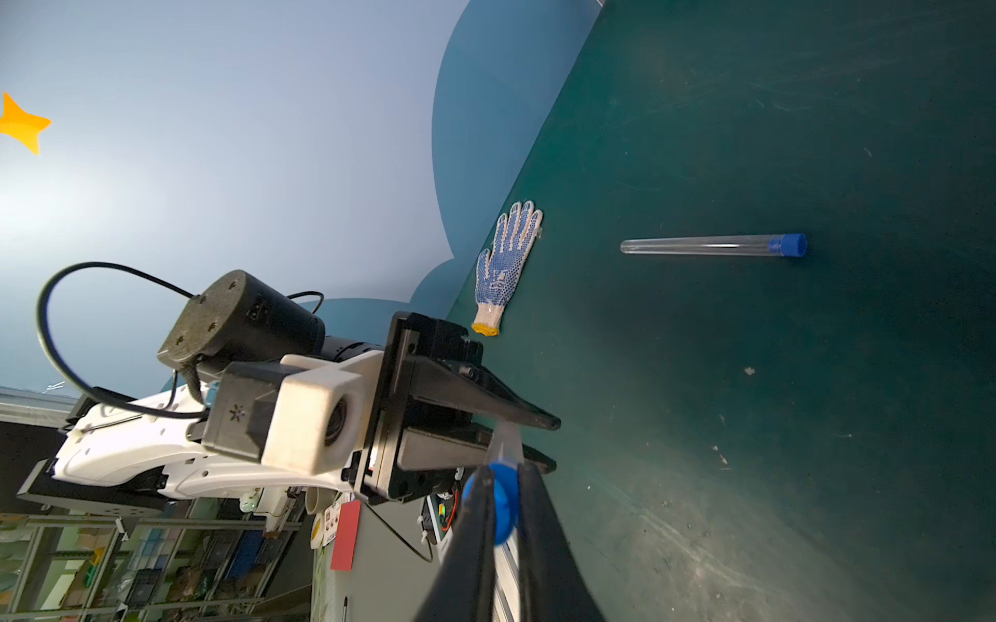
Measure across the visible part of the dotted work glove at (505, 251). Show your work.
Real size ≈ 20.5 cm
Endpoints: (474, 330), (523, 206)
Size in pixels = √((523 - 474)² + (330 - 206)²) = 133 px
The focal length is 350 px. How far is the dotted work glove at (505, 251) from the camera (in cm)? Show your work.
Depth = focal length · real size / size in pixels = 350 · 20.5 / 133 = 53.9 cm
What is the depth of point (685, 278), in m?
0.32
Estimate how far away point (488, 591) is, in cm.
6.2
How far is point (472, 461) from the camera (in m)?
0.17
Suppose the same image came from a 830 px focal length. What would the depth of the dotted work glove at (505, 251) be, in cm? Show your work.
Depth = focal length · real size / size in pixels = 830 · 20.5 / 133 = 127.9 cm
